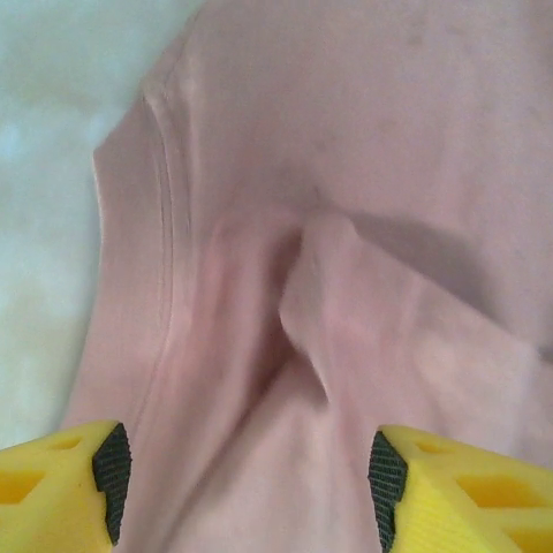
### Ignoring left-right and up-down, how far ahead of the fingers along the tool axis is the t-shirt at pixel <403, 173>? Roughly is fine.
9 centimetres ahead.

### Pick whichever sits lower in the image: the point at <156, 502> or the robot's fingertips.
The point at <156, 502> is lower in the image.

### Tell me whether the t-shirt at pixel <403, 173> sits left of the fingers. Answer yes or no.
No.

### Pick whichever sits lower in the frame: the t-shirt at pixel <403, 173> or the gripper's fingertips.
In the frame, the gripper's fingertips appear lower than the t-shirt at pixel <403, 173>.

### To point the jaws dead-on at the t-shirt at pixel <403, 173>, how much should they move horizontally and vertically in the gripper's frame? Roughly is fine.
Shift 5 centimetres to the right and 4 centimetres up.

